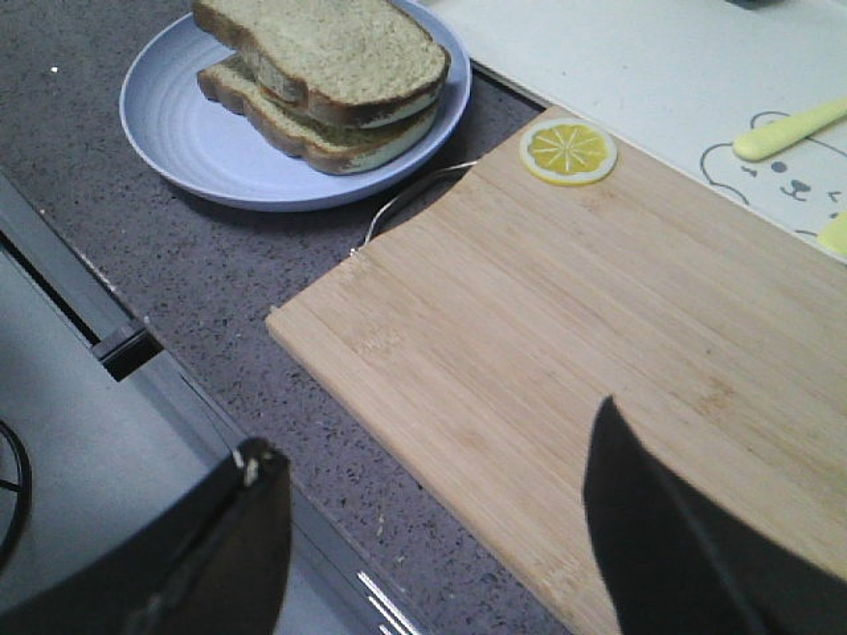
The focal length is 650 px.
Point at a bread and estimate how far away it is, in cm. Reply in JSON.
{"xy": [336, 151], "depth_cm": 39.5}
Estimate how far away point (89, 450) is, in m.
1.20
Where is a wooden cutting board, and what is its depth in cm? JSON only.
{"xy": [474, 336], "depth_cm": 32.5}
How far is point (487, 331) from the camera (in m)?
0.33
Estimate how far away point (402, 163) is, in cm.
40.7
